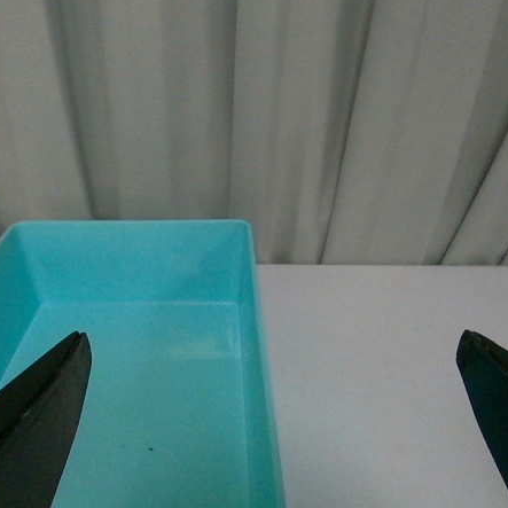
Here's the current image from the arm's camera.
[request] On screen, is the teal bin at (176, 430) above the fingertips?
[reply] no
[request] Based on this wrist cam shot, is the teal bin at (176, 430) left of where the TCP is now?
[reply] yes
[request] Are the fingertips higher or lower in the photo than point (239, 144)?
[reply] lower
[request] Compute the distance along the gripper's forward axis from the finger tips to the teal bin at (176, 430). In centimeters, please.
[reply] 16.5 centimeters
